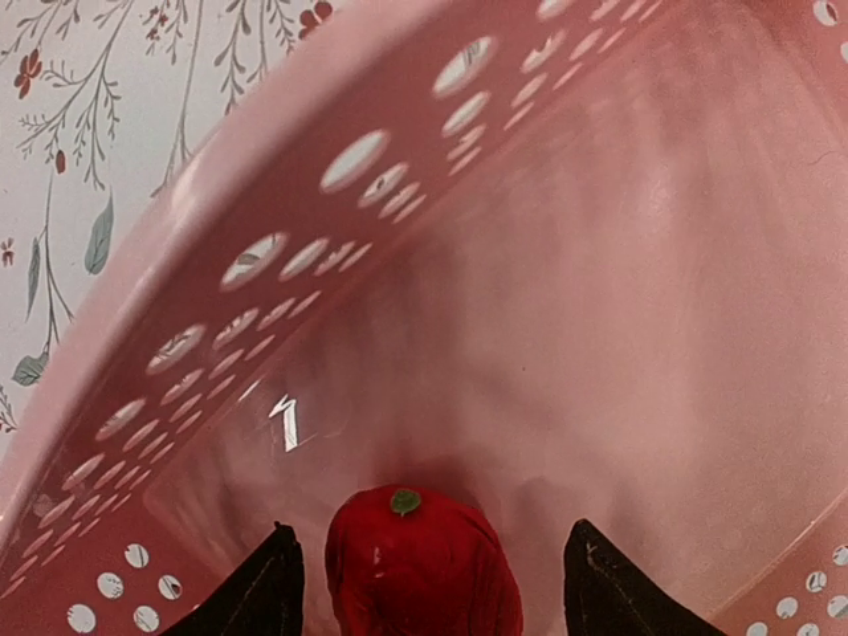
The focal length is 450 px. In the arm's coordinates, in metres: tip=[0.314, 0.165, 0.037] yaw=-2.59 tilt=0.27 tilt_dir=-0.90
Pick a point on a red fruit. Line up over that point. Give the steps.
Red fruit: pixel (416, 563)
Where the gripper would land: (431, 545)
Offset right in the image ≈ -0.002 m
Offset up in the image ≈ 0.000 m
Image right, in the arm's axes = (cos(yaw), sin(yaw)) = (cos(-2.59), sin(-2.59)) = (-0.852, -0.524)
Image up, in the arm's axes = (-sin(yaw), cos(yaw)) = (0.524, -0.852)
Move = offset right × image right + offset up × image up = -0.002 × (-0.852, -0.524) + 0.000 × (0.524, -0.852) = (0.002, 0.001) m
New position = tip + move = (0.314, 0.165) + (0.002, 0.001) = (0.316, 0.166) m
Length of the move = √(0.002² + 0.001²) = 0.002 m
Lined up before moving (within 0.02 m)? 0.002 < 0.02, so yes
